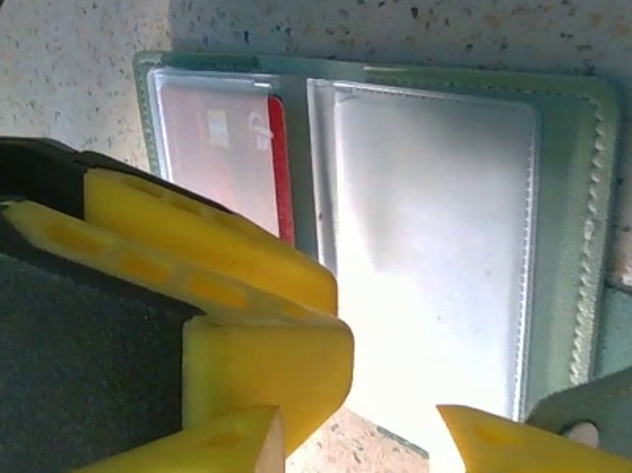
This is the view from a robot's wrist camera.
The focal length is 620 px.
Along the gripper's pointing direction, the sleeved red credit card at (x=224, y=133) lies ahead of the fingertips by 3.9 inches.
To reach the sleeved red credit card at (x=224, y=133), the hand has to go left.
